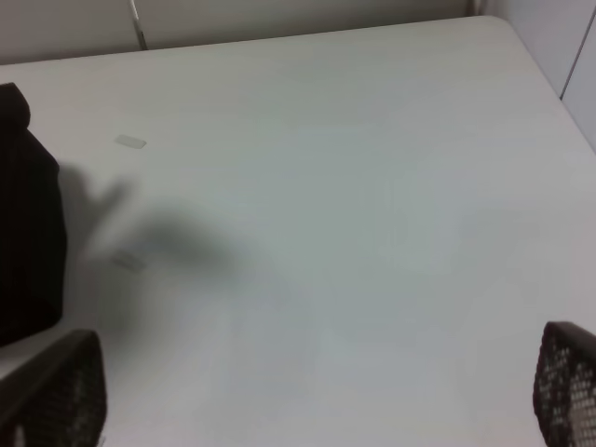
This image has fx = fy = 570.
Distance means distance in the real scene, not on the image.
How far is the point at (86, 128) located from the point at (304, 153)?
Answer:
Measured in 3D, the distance from the point at (86, 128) to the point at (304, 153) is 225 millimetres.
What is the true 3D distance from the point at (190, 297) to the point at (102, 333)?
Answer:
distance from the point at (190, 297) to the point at (102, 333) is roughly 68 millimetres
The point at (190, 297) or the point at (304, 132): which one is farther away from the camera?
Answer:
Comparing the point at (190, 297) with the point at (304, 132), the object at greater depth is the point at (304, 132).
